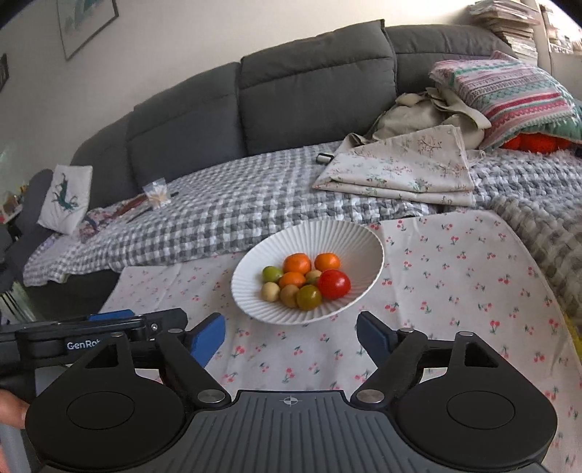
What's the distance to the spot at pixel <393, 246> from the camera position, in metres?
0.394
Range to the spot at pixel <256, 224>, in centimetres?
50.4
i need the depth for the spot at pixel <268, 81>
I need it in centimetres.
85.4
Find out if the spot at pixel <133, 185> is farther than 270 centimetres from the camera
No.
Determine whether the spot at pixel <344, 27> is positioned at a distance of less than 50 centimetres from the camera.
No.
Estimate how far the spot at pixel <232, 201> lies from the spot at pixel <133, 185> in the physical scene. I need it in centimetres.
84.5
